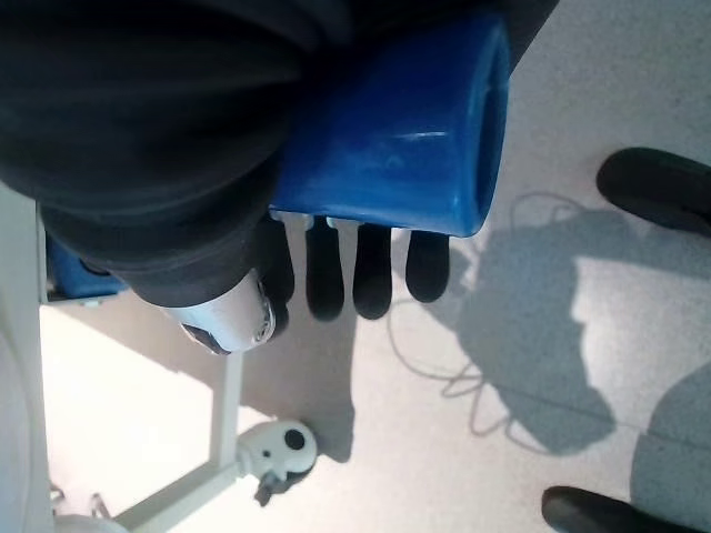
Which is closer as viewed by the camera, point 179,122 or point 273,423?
point 179,122

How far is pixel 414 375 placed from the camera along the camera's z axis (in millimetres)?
534

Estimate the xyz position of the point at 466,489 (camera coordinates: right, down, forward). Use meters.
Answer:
(0.184, 0.299, 0.514)

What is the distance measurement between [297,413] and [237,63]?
2.177 feet

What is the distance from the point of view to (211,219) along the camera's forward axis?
0.210 feet

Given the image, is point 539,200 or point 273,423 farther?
point 273,423

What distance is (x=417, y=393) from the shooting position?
1.758 ft

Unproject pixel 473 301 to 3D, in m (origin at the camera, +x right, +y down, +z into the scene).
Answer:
(0.185, 0.024, 0.485)

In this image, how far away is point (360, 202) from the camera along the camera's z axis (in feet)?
0.278

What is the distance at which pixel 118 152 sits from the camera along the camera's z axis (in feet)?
0.155

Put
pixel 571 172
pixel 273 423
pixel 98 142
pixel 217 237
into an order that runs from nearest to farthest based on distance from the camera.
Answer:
pixel 98 142 < pixel 217 237 < pixel 571 172 < pixel 273 423

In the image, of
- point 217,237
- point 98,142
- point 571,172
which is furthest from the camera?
point 571,172

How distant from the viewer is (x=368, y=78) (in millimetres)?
73

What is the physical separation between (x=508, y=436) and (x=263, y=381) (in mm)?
435

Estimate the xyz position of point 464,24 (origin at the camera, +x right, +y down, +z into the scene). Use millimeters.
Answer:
(22, -46, 62)

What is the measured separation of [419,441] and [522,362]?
197 millimetres

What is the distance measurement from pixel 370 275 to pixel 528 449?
47.1 cm

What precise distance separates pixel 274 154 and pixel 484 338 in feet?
1.556

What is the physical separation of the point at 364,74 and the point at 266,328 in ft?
0.261

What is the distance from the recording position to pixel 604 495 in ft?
1.440

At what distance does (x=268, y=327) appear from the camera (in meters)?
0.120

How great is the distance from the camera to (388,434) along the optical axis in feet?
1.854
